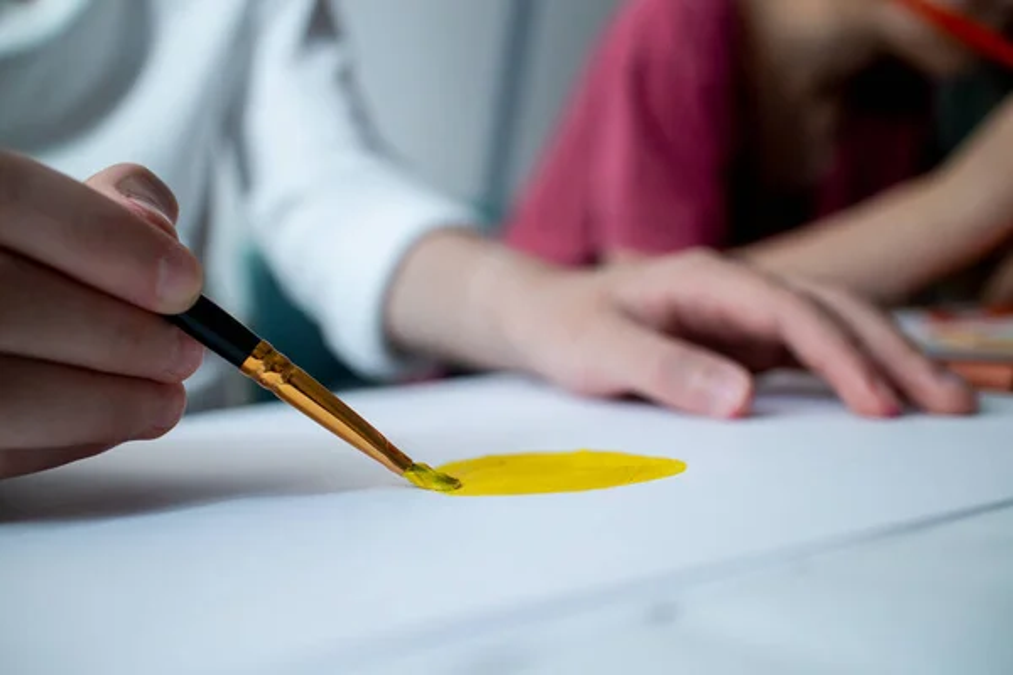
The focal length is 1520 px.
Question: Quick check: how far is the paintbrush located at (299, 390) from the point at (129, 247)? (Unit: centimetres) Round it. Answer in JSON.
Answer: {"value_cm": 4}

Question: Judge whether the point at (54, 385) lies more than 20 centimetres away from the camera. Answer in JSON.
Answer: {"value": true}

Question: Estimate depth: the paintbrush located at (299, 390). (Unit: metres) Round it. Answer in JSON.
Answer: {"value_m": 0.27}

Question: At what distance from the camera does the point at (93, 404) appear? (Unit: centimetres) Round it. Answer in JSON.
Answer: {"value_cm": 26}

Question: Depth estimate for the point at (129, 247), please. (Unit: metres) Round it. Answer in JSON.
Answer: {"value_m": 0.25}

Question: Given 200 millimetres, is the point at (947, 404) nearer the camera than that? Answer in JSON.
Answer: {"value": false}

